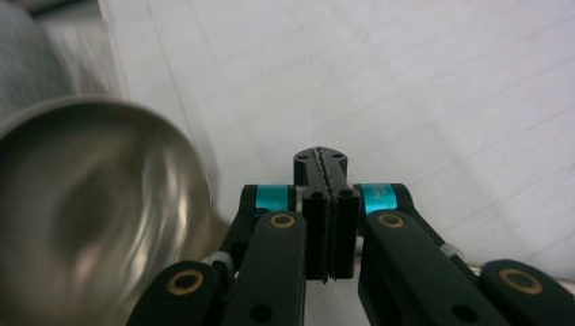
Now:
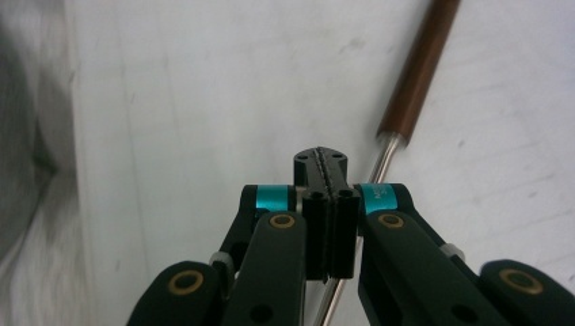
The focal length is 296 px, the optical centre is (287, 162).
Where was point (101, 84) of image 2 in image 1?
[133, 24]
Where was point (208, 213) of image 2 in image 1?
[251, 98]
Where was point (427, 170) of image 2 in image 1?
[466, 18]
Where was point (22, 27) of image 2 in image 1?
[62, 33]
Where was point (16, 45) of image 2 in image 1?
[59, 47]
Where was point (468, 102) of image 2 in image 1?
out of view
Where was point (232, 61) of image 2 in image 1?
out of view
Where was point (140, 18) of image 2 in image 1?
out of view
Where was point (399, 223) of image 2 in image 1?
on the gripper
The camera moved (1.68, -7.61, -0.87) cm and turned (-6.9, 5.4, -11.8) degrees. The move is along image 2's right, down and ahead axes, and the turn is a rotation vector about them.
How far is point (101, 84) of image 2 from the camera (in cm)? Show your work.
In image 1: (133, 24)
Lens distortion: small
Without the rotation = (133, 24) rotated by (6.9, -5.4, 11.8) degrees = (123, -68)
Disparity in y = -68 − 84 = -152 px
Pixels from centre = -68 − 162 = -230 px
Depth = (focal length × move down − pixels from centre × move ahead) / disparity = (296 × (-7.61) − (-230) × (-0.87)) / (-152) = (-2252.56 − 200.1) / (-152) = -2452.66 / (-152) = 16.1 cm
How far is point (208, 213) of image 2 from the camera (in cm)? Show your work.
In image 1: (251, 98)
Lens distortion: small
Without the rotation = (251, 98) rotated by (6.9, -5.4, 11.8) degrees = (239, 49)
Disparity in y = 49 − 213 = -164 px
Pixels from centre = 49 − 162 = -113 px
Depth = (focal length × move down − pixels from centre × move ahead) / disparity = (296 × (-7.61) − (-113) × (-0.87)) / (-164) = (-2252.56 − 98.31) / (-164) = -2350.87 / (-164) = 14.3 cm
